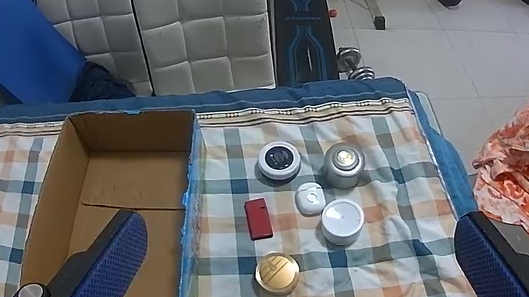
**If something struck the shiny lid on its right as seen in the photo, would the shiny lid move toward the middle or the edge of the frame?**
The middle

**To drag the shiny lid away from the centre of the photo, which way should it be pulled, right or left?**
Right

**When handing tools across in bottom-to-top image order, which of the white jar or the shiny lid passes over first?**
The white jar

